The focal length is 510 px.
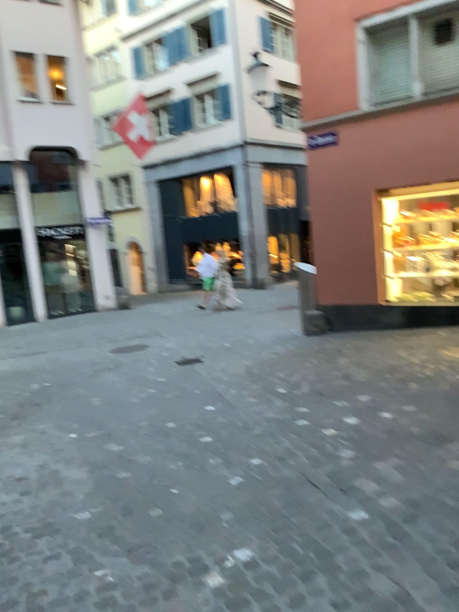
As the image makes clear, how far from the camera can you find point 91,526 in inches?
115

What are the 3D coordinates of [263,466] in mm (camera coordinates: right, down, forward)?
(244, 1179, 3584)

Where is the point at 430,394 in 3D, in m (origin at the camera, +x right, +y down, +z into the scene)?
(1.90, 0.90, 4.78)

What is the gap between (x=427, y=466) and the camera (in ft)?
10.8

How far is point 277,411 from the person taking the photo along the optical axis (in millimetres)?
4812

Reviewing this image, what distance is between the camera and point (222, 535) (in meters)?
2.68

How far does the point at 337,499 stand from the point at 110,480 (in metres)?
1.58

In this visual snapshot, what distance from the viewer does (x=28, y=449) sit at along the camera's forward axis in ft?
14.3

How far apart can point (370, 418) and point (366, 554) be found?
6.74 feet

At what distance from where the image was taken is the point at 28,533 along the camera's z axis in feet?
9.51

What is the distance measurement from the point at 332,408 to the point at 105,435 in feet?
6.85

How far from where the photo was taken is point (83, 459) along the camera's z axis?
401cm

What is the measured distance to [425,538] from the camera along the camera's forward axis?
2459mm

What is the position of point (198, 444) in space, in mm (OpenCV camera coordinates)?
(-244, 1182, 4125)

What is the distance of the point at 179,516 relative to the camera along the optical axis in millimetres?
2945
